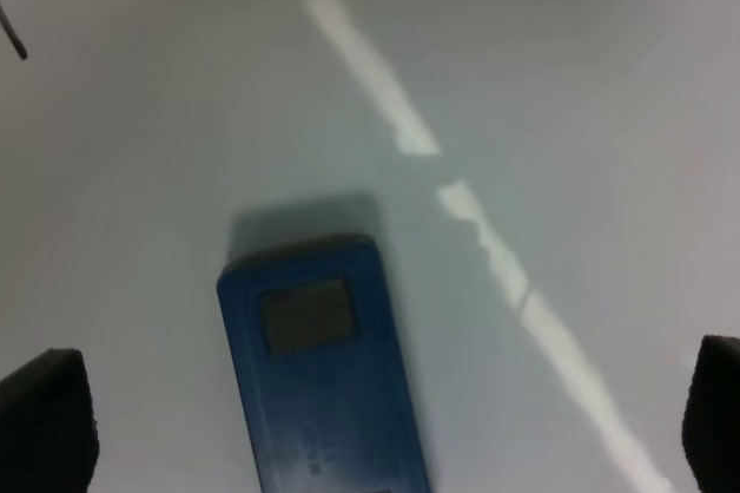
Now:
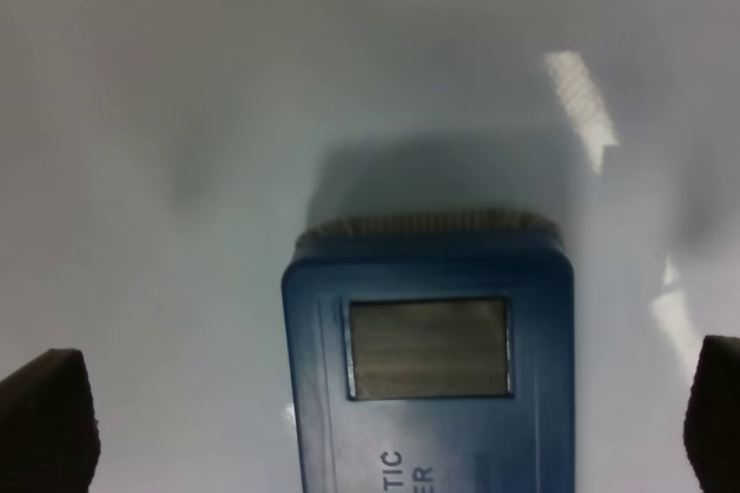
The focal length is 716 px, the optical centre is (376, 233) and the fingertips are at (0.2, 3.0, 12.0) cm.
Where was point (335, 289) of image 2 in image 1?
[250, 285]
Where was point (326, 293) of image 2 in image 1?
[245, 288]
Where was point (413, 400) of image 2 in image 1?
[304, 349]
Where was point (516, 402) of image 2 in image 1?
[360, 335]
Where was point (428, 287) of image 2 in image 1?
[302, 275]
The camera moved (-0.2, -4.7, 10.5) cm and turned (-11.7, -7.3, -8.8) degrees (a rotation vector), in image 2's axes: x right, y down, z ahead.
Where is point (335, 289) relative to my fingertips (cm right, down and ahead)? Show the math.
Same point in image 1: (250, 285)
Lens distortion: small
Without the rotation = (250, 285) rotated by (11.7, 7.3, 8.8) degrees = (347, 126)
Parallax in y = 126 - 289 = -163 px
Pixels from centre = 126 - 233 = -107 px
Depth = (focal length * move down - pixels from centre * move ahead) / parallax = (716 * (-4.7) - (-107) * 10.5) / (-163) = (-3365.2 - (-1123.5)) / (-163) = -2241.7 / (-163) = 13.8 cm
Right of the camera = (x - centre x) * depth / focal length = (335 - 376) * 13.8 / 716 = -0.8 cm
Down from the camera = (y - centre y) * depth / focal length = (289 - 233) * 13.8 / 716 = 1.1 cm
From the fingertips = (right, down, depth) - fingertips = (-0.8, 1.1, 13.8) - (0.2, 3.0, 12.0) = (-1.0, -1.9, 1.8) cm
Between the fingers? no
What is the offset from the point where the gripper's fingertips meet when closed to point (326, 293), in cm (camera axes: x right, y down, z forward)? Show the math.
Same point in image 1: (245, 288)
Lens distortion: small
Without the rotation = (245, 288) rotated by (11.7, 7.3, 8.8) degrees = (341, 128)
Parallax in y = 128 - 293 = -165 px
Pixels from centre = 128 - 233 = -105 px
Depth = (focal length * move down - pixels from centre * move ahead) / parallax = (716 * (-4.7) - (-105) * 10.5) / (-165) = (-3365.2 - (-1102.5)) / (-165) = -2262.7 / (-165) = 13.7 cm
Right of the camera = (x - centre x) * depth / focal length = (326 - 376) * 13.7 / 716 = -1.0 cm
Down from the camera = (y - centre y) * depth / focal length = (293 - 233) * 13.7 / 716 = 1.1 cm
From the fingertips = (right, down, depth) - fingertips = (-1.0, 1.1, 13.7) - (0.2, 3.0, 12.0) = (-1.2, -1.9, 1.7) cm
Between the fingers? no
